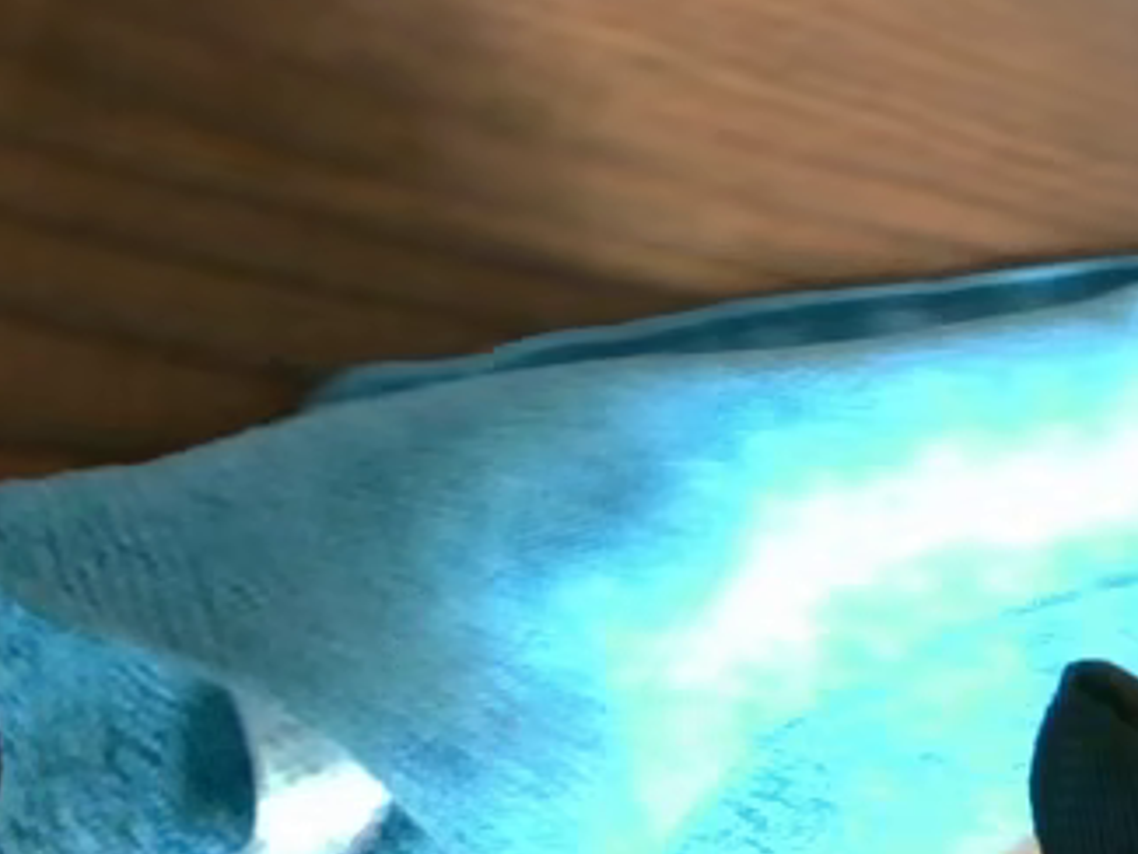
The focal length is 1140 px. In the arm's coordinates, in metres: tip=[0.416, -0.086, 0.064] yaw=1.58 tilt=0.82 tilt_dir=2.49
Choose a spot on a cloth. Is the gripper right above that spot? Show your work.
Cloth: pixel (677, 575)
Going straight down, the gripper lands at: (315, 662)
Offset right in the image ≈ 0.052 m
Offset up in the image ≈ 0.009 m
Image right, in the arm's axes = (cos(yaw), sin(yaw)) = (cos(1.58), sin(1.58)) = (-0.009, 1.000)
Image up, in the arm's axes = (-sin(yaw), cos(yaw)) = (-1.000, -0.009)
Move = offset right · image right + offset up · image up = 0.052 · (-0.009, 1.000) + 0.009 · (-1.000, -0.009) = (-0.009, 0.052) m
Goal = tip + move = (0.416, -0.086) + (-0.009, 0.052) = (0.407, -0.034) m
Distance to move = √((-0.009)² + 0.052²) = 0.053 m
Lined up (within 0.02 m)? 0.053 ≥ 0.02, so no
